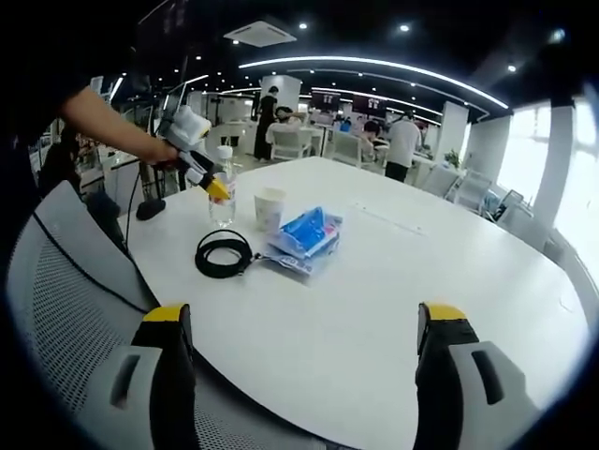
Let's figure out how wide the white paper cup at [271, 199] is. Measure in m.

0.060 m

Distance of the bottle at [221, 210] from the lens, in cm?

38.4 cm

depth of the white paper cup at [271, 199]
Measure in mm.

437 mm

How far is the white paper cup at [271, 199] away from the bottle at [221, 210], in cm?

11.5 cm

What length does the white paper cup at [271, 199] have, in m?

0.098 m

